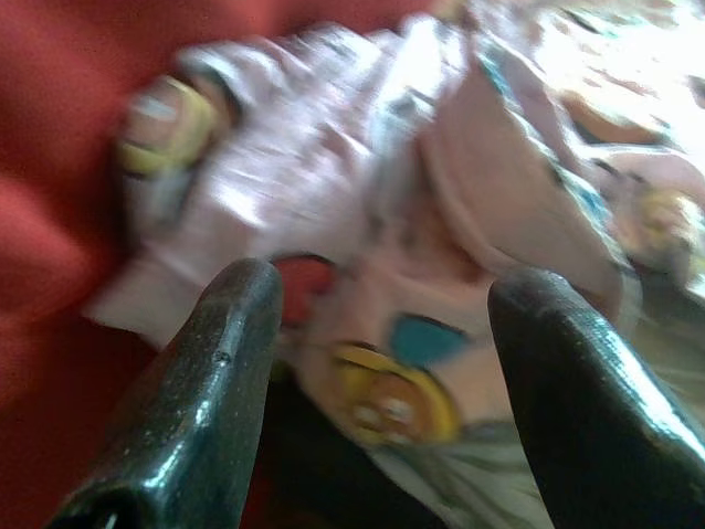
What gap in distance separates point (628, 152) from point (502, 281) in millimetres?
257

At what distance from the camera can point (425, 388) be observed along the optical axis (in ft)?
0.747

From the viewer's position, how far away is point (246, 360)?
0.232ft

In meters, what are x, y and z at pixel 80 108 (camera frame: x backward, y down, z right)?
(-0.223, -0.079, -0.138)

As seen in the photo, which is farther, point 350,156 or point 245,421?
point 350,156

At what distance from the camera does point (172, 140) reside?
258 millimetres

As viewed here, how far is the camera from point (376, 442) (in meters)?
0.244

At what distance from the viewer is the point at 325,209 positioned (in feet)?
0.826

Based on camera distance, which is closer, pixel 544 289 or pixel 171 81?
pixel 544 289

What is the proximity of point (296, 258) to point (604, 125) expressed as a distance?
0.819ft

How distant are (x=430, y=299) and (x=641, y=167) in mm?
174

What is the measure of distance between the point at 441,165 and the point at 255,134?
0.127 meters

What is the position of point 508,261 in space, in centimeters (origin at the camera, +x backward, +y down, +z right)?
(-20.4, -0.1, 7.2)

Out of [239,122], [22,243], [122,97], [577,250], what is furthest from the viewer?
[239,122]

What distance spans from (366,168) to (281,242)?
0.214 ft

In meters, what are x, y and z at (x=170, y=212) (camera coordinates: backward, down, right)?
(-0.246, -0.029, -0.101)

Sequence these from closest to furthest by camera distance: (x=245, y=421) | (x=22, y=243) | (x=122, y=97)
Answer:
(x=245, y=421)
(x=22, y=243)
(x=122, y=97)

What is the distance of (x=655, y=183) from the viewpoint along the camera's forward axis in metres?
0.266

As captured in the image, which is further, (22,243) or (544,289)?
(22,243)

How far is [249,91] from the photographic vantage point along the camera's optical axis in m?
0.301

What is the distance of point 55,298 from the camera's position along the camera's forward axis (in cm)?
23.0

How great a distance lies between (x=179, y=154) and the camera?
0.849 ft

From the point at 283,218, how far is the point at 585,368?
0.211 meters
